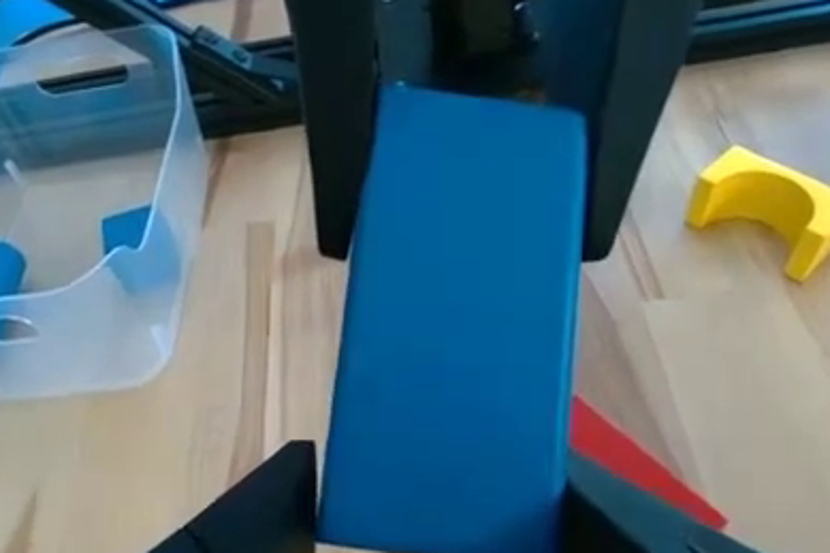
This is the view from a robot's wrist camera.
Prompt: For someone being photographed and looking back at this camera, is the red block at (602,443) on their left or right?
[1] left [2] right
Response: 1

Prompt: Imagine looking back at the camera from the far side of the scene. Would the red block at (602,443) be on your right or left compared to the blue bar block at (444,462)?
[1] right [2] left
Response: 2

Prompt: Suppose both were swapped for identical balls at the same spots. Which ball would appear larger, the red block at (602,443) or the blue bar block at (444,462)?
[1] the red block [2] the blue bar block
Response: 2

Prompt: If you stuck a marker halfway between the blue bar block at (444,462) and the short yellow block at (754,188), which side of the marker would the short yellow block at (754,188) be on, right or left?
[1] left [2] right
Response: 2

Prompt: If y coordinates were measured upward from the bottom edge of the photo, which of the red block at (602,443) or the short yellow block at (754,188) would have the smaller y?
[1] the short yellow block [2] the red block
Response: 2

